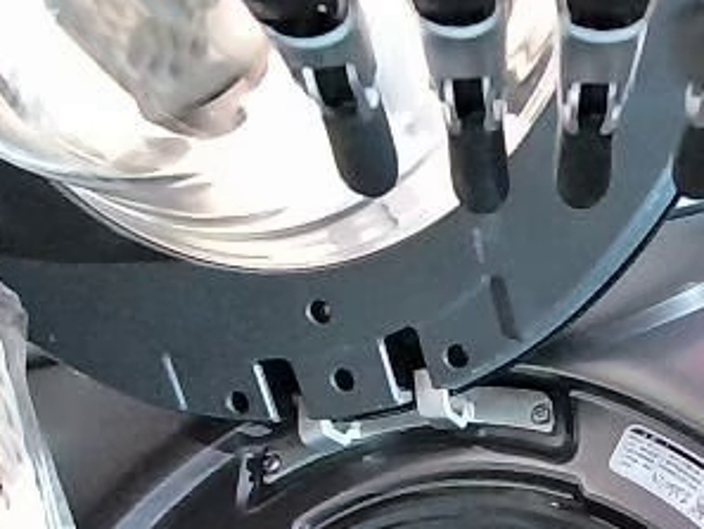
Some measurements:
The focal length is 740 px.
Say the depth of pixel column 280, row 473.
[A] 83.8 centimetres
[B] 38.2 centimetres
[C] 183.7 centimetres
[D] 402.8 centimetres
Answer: B
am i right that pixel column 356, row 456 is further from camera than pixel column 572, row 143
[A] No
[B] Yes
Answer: B
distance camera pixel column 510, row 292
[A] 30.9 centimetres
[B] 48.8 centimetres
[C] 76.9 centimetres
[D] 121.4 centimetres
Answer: A
